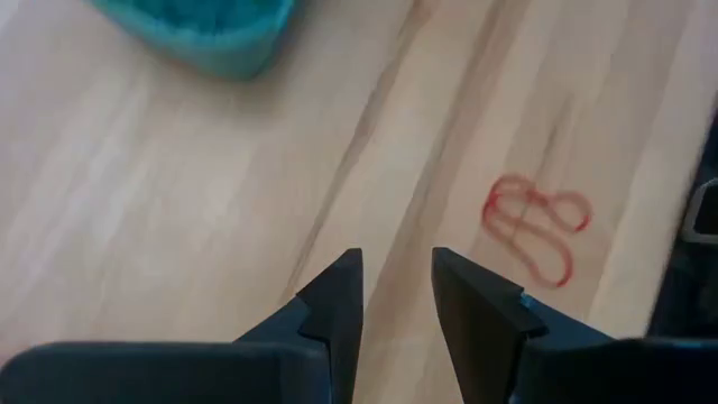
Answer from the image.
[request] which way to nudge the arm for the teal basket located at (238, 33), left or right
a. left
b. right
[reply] a
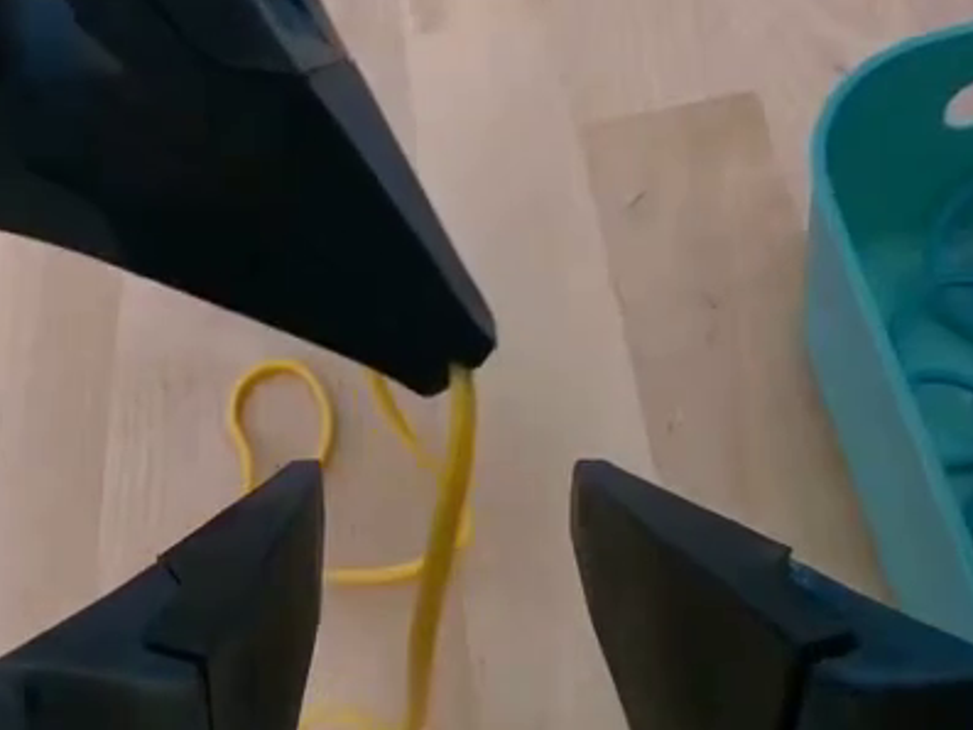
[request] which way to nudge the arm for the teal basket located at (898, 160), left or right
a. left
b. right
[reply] b
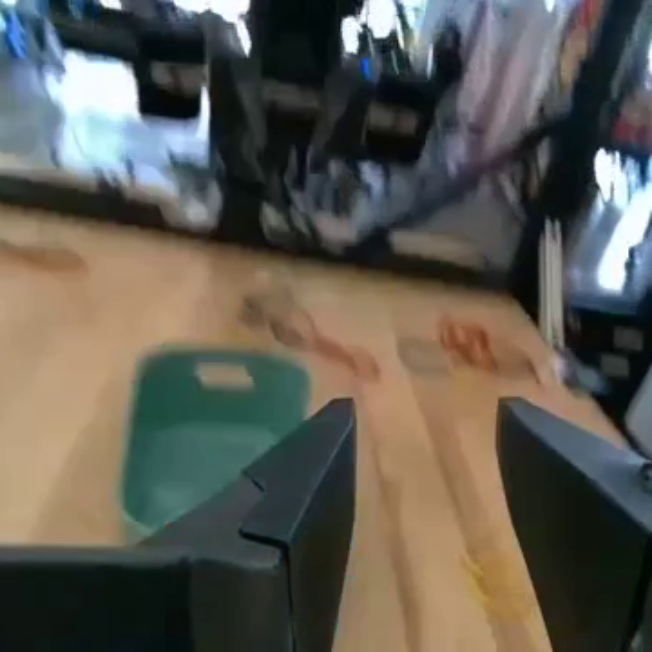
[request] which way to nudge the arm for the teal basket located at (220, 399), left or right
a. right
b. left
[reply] b
